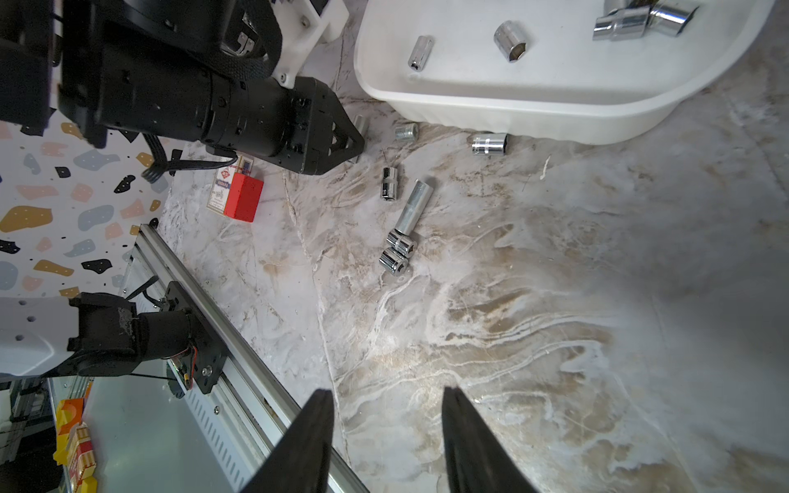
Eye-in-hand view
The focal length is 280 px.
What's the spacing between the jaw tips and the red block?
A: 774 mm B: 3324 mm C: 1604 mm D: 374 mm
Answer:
D
